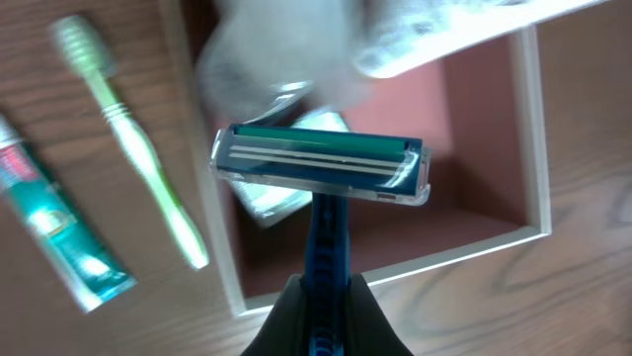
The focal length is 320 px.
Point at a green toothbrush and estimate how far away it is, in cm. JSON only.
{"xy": [77, 40], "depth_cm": 20.6}
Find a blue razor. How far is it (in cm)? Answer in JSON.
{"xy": [341, 164], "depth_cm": 7.9}
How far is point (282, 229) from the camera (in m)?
0.257
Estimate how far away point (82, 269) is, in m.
0.225
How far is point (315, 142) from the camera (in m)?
0.081
